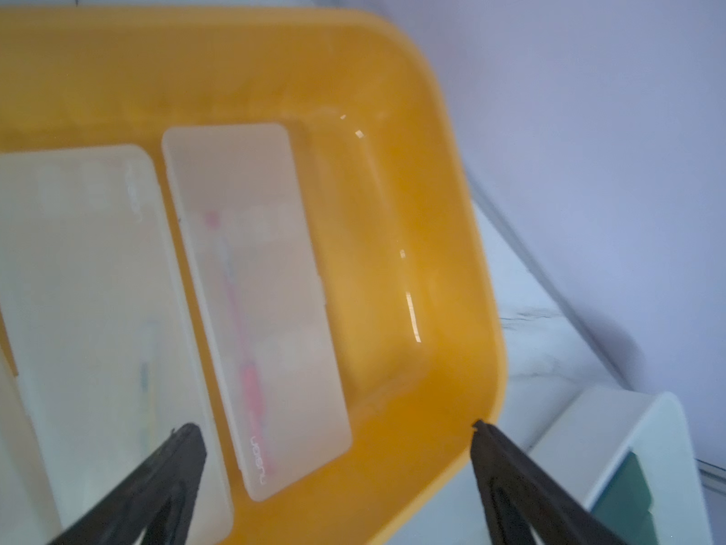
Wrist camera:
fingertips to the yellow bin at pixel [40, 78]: 171 millimetres
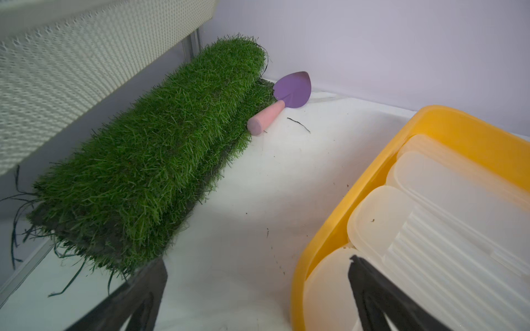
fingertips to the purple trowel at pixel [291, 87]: 336 millimetres
